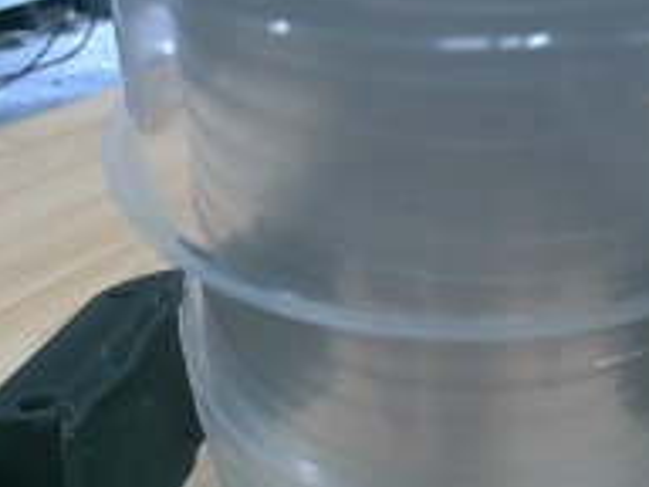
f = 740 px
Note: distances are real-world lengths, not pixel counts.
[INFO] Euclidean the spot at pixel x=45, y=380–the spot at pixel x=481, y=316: 4.4cm
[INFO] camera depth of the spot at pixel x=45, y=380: 7.5cm
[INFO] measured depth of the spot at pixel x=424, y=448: 6.7cm
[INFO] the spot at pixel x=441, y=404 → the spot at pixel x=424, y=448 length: 0.5cm
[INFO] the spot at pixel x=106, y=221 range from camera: 28.2cm
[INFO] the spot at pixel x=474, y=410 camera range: 6.5cm
